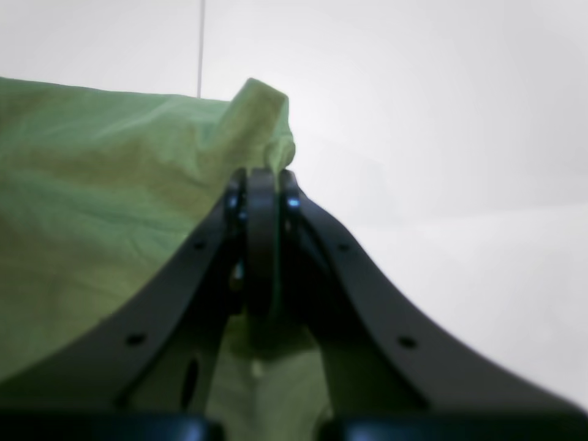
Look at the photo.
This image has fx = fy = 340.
<question>Tell me how much more distant the point at (556, 108) is than the point at (33, 263).
(A) 5.4 cm
(B) 35.3 cm
(C) 18.8 cm
(D) 10.0 cm</question>
<answer>A</answer>
<question>Tell me how much more distant the point at (448, 299) is than the point at (124, 29).
(A) 10.3 cm
(B) 6.1 cm
(C) 17.7 cm
(D) 3.6 cm</question>
<answer>D</answer>
<question>Tell me how much more distant the point at (525, 268) is than the point at (45, 76).
(A) 0.5 cm
(B) 1.7 cm
(C) 3.4 cm
(D) 0.9 cm</question>
<answer>C</answer>
